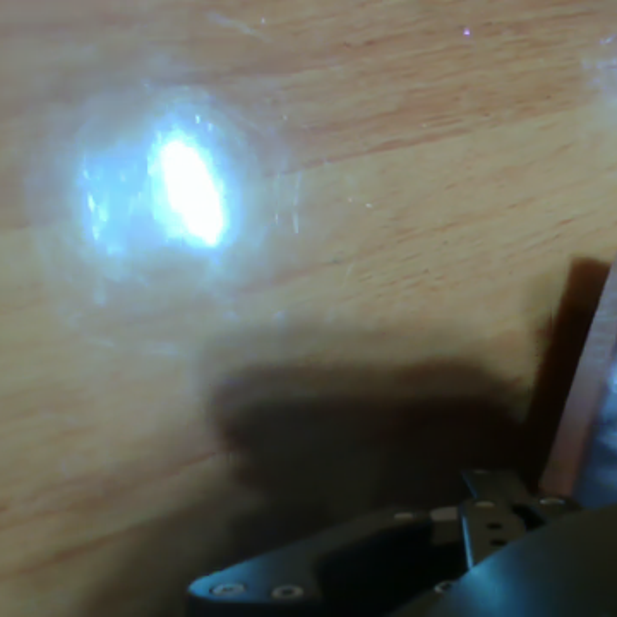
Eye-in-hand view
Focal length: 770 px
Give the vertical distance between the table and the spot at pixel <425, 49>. about 0.0 centimetres
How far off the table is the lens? about 26.0 centimetres
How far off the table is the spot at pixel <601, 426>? about 7.8 centimetres
